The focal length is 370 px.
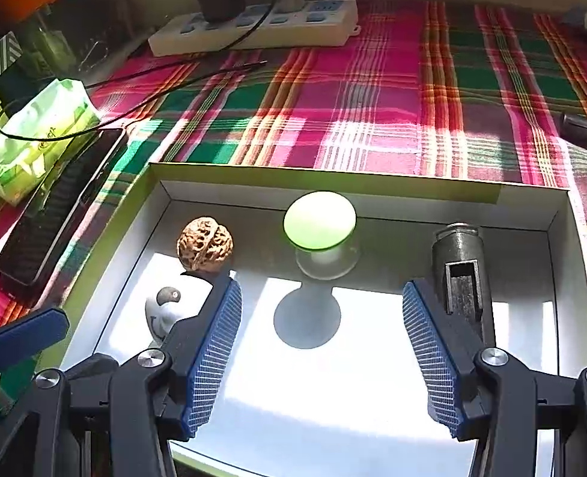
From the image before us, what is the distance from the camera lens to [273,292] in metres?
0.190

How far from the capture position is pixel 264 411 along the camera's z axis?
0.156 metres

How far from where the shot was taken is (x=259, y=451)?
0.477 feet

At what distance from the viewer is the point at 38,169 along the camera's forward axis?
0.294 meters

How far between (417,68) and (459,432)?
295 mm

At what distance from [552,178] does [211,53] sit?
1.196 feet

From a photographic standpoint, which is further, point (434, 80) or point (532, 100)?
point (434, 80)

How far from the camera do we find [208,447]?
0.150 meters

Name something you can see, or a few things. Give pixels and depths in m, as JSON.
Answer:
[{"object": "plaid tablecloth", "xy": [381, 89], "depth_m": 0.269}]

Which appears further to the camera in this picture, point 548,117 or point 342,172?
point 548,117

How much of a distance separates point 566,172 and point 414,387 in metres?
0.169

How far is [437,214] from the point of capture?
18.2 cm

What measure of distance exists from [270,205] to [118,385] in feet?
0.516

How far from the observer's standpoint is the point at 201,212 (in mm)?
231

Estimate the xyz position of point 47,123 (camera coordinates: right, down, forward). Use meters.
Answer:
(-0.246, -0.104, 0.294)

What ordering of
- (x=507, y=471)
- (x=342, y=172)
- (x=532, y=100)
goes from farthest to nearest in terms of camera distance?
1. (x=532, y=100)
2. (x=342, y=172)
3. (x=507, y=471)

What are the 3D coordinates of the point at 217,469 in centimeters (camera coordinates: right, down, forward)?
(-2.8, 8.5, 11.4)

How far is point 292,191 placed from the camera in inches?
7.94
